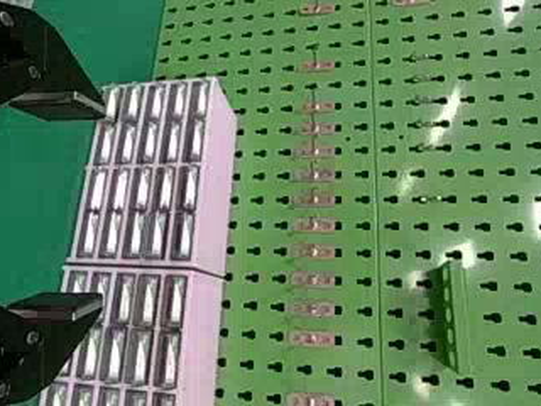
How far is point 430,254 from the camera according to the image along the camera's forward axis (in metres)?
0.633

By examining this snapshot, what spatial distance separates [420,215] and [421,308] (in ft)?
0.526

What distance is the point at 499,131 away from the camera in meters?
0.672

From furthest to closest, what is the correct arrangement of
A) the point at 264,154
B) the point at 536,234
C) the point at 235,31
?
the point at 235,31
the point at 264,154
the point at 536,234

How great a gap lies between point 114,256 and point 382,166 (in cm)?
49.7

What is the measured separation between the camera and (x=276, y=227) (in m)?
0.702

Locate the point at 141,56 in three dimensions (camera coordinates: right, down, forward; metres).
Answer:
(-0.289, -0.327, 0.808)

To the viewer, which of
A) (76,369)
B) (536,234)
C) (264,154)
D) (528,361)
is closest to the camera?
(76,369)

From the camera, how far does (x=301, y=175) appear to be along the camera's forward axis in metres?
0.715

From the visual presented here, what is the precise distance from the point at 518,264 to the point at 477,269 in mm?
63

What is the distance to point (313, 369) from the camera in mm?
608

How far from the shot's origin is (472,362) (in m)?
0.573

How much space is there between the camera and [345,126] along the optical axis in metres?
0.729

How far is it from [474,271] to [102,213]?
0.622 meters

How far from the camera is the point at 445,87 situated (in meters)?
0.715

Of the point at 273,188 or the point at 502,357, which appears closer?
the point at 502,357

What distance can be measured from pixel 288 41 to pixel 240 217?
411 millimetres

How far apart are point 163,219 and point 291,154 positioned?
296mm

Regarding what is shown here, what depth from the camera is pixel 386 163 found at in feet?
2.271

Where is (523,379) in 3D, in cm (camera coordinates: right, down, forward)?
(38.4, 26.9, 55.5)

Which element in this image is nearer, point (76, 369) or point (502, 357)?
point (76, 369)

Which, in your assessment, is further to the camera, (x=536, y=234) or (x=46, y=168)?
(x=536, y=234)

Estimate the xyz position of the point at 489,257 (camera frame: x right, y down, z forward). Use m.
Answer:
(0.375, 0.094, 0.629)
